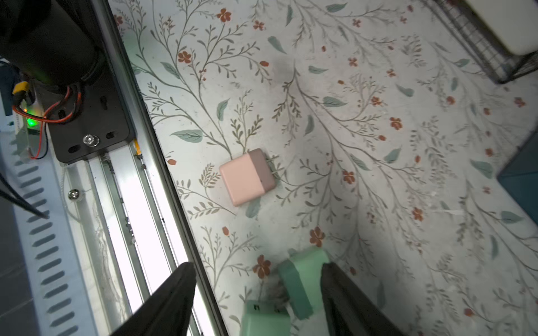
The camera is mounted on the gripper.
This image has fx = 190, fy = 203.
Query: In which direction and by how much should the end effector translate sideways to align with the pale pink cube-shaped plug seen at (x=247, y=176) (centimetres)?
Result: 1.6 centimetres to the left
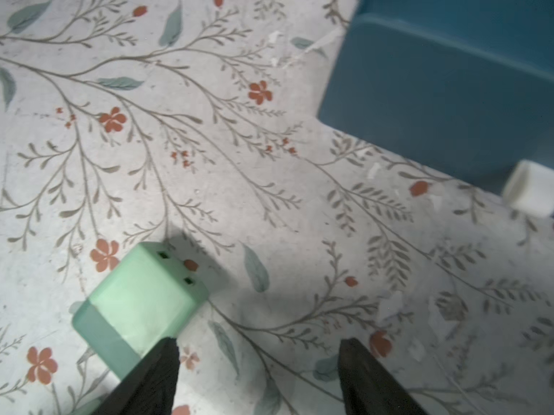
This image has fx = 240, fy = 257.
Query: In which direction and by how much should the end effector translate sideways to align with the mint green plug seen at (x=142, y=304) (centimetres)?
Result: 5.4 centimetres to the left
